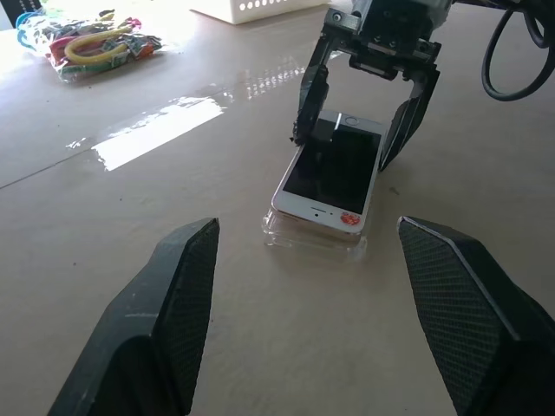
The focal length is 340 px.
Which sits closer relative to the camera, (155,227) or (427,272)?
(427,272)

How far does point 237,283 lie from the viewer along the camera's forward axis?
17.8cm

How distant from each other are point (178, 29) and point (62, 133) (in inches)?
11.22

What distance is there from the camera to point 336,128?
26.7 centimetres

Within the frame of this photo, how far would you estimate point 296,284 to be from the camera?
178mm

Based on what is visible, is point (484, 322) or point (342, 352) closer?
point (484, 322)

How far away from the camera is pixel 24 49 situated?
1.394 feet

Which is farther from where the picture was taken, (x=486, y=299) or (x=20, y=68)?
(x=20, y=68)

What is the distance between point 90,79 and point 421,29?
33.1 centimetres

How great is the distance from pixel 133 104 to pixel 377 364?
0.30 metres

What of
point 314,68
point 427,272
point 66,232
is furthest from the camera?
point 314,68

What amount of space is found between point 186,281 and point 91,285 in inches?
5.29

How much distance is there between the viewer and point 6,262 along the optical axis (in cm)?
18.6

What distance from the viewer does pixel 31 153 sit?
26.4 cm

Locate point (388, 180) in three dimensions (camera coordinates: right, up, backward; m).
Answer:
(0.077, 0.019, -0.240)

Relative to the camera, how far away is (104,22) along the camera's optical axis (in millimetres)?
403

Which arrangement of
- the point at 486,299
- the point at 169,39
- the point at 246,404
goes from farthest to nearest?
the point at 169,39 > the point at 246,404 > the point at 486,299

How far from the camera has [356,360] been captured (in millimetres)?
149

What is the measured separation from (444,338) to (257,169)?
0.19m

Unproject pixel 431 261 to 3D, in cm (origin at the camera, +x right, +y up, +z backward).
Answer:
(3.7, -1.3, -8.4)

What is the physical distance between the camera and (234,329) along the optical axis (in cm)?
15.9

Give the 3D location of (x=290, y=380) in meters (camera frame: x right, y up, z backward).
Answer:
(0.005, -0.072, -0.143)

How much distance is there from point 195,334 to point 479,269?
2.39 inches
